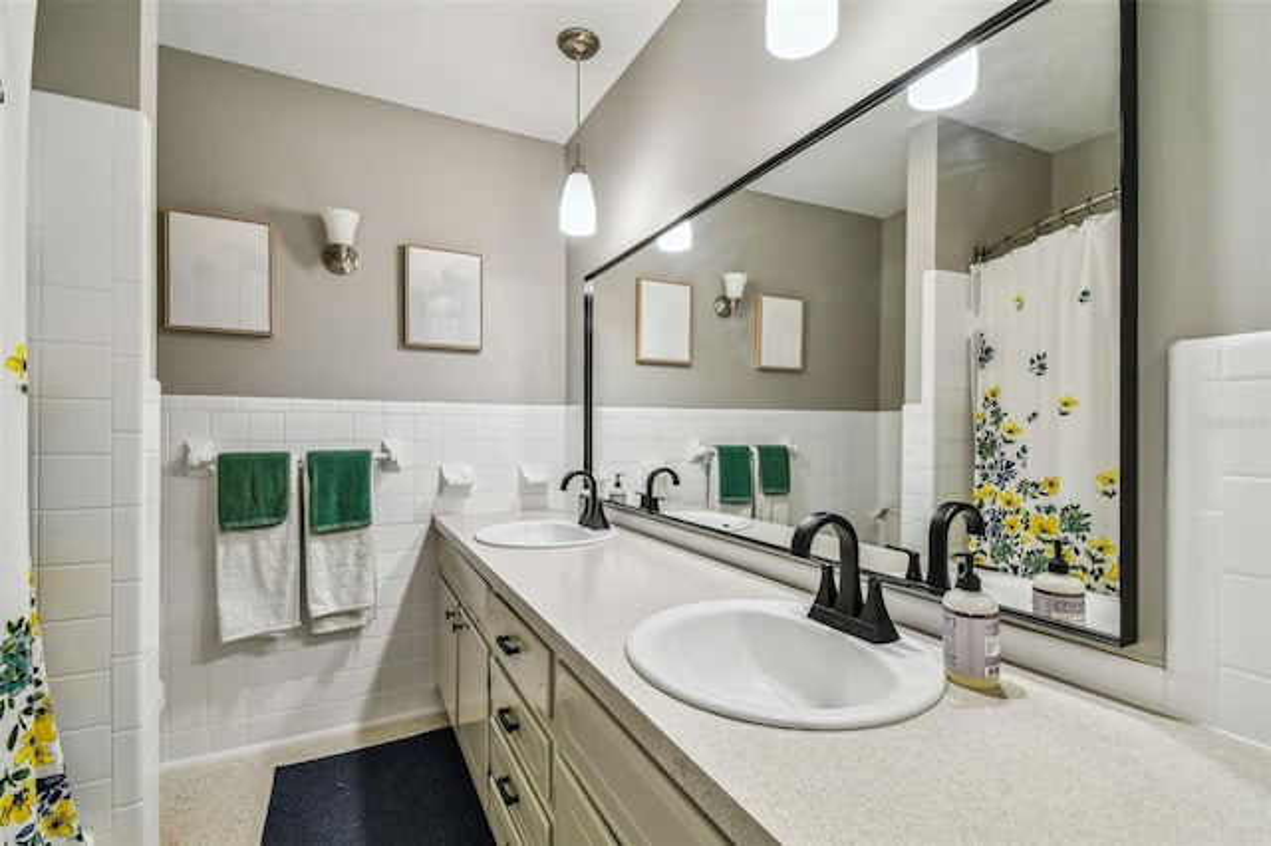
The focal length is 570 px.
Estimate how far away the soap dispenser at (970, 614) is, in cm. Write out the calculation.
Edges: (969, 552), (972, 690)
True size: about 18.3 cm
Size in pixels = sqrt((972 - 969)^2 + (690 - 552)^2) = 138 px
Distance from the camera = focal length * true size / size in pixels = 570 * 18.3 / 138 = 75.6 cm
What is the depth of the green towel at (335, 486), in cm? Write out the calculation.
Edges: (338, 449), (338, 532)
True size: about 30.0 cm
Size in pixels = 532 - 449 = 83 px
Distance from the camera = focal length * true size / size in pixels = 570 * 30.0 / 83 = 206.0 cm
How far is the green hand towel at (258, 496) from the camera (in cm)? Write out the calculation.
Edges: (252, 451), (252, 530)
True size: about 26.8 cm
Size in pixels = 530 - 451 = 79 px
Distance from the camera = focal length * true size / size in pixels = 570 * 26.8 / 79 = 193.4 cm
